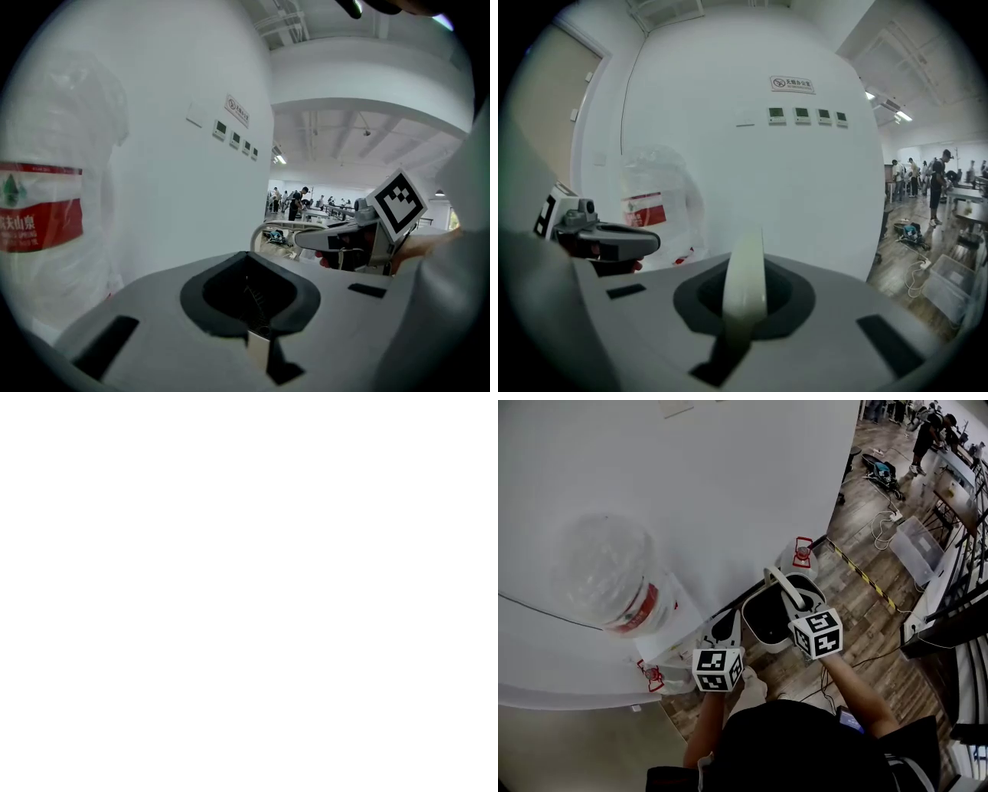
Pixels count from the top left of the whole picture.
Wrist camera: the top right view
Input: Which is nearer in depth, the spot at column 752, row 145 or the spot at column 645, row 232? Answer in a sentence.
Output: The spot at column 645, row 232 is nearer the lens.
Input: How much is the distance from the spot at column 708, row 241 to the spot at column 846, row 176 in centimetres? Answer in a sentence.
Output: The distance is about 82.4 cm.
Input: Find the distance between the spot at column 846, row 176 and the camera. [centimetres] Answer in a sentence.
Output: The camera is 50.9 cm from the spot at column 846, row 176.
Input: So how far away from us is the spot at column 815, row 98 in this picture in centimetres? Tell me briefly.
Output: Close to 46.6 cm.
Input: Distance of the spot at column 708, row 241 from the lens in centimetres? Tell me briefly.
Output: 56.3 cm from the camera.
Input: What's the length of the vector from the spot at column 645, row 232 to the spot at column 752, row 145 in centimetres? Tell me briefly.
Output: roughly 50.7 cm
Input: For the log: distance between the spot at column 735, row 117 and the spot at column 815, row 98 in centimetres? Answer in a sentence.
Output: They're about 45.9 cm apart.
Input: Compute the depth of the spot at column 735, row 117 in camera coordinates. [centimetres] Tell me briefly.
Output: About 49.4 cm.
